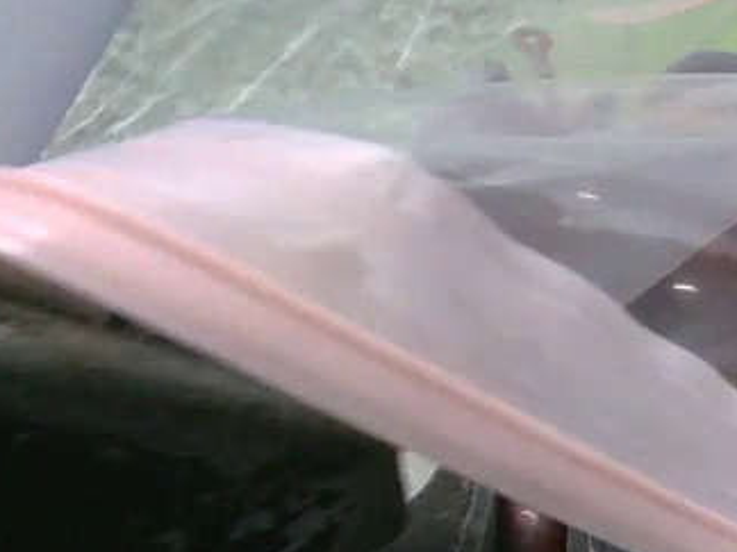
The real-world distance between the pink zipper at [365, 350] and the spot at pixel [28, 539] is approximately 0.025 meters.
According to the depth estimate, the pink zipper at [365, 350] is 0.071 meters from the camera.
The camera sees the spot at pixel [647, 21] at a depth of 0.385 meters.
